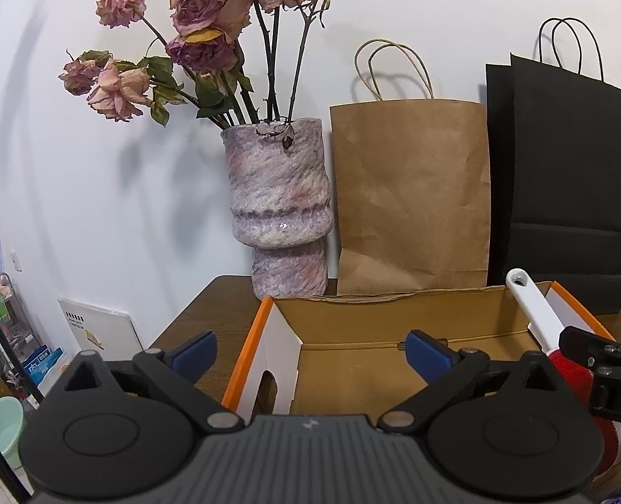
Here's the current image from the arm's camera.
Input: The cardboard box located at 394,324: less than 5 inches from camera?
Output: Nope.
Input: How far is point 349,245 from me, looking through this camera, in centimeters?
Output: Approximately 41.2 centimeters.
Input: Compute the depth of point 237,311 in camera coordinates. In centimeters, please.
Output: Approximately 40.4 centimeters.
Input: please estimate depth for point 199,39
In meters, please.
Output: Approximately 0.195 meters.
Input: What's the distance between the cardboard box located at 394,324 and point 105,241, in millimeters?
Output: Approximately 663 millimeters.
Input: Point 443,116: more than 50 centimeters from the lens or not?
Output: Nope.
